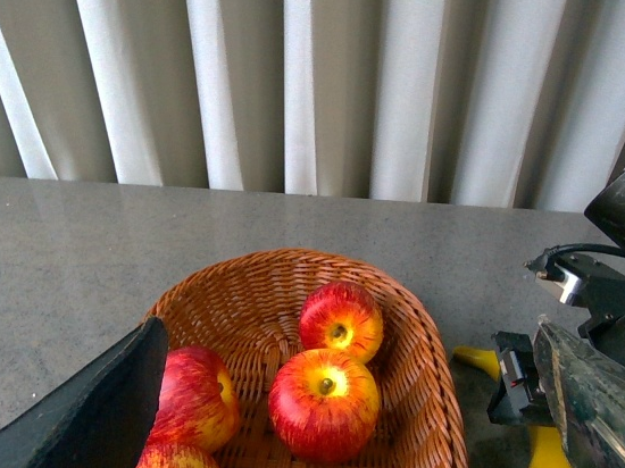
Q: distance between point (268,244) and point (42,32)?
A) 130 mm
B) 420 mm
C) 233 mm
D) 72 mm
B
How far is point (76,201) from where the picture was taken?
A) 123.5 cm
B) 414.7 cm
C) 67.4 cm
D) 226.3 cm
C
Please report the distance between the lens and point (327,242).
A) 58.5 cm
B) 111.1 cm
A
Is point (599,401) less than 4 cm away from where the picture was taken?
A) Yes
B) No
B
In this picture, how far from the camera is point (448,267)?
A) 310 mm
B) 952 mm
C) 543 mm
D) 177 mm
C
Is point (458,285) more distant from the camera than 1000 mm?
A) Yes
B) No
B
